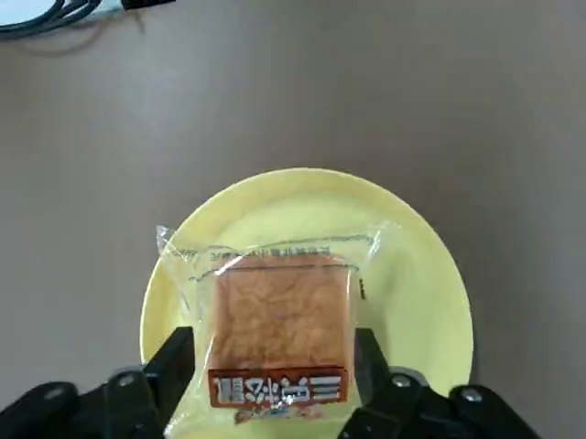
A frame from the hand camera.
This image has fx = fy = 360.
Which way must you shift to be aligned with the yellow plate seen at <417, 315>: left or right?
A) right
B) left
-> A
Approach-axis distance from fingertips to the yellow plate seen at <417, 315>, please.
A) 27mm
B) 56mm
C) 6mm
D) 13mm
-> B
